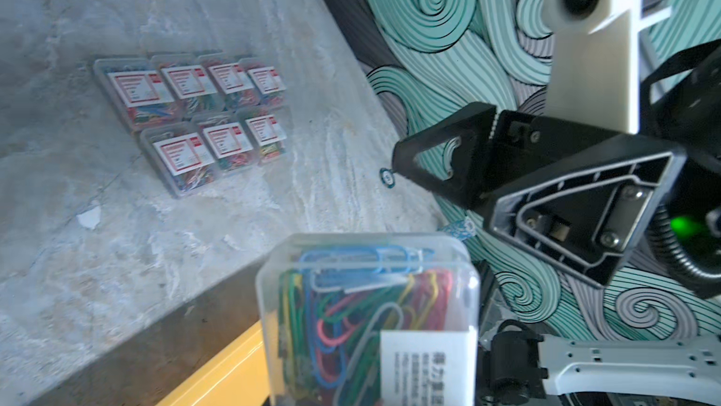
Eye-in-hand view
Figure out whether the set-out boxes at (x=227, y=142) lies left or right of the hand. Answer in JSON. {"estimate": "left"}
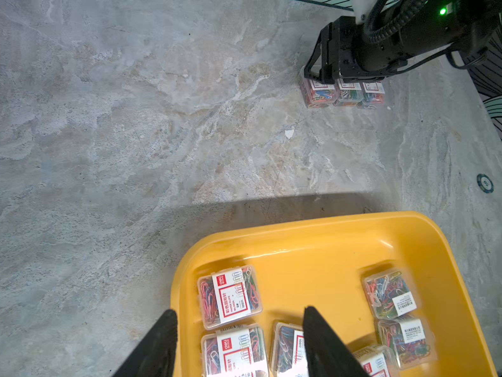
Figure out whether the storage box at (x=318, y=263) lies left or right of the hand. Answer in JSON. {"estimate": "right"}
